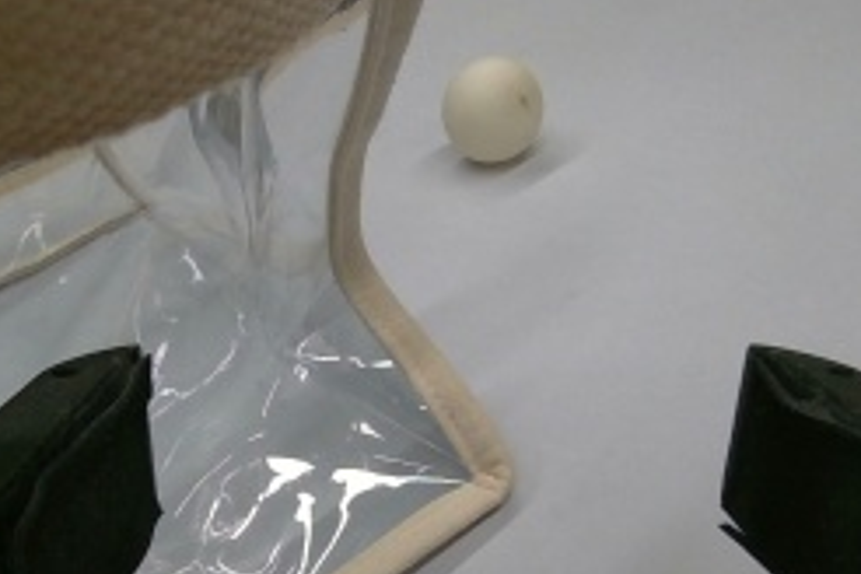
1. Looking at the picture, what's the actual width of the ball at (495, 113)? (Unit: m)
0.039 metres
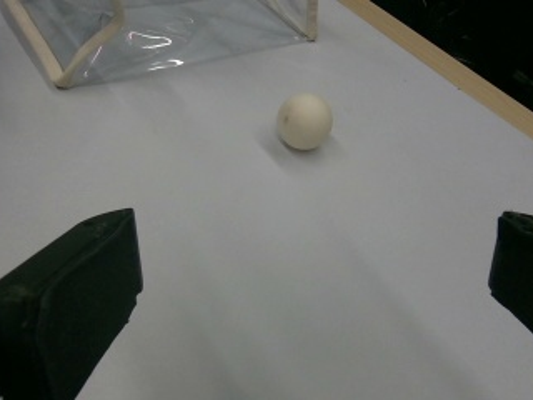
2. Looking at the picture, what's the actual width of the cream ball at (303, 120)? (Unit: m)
0.038 metres
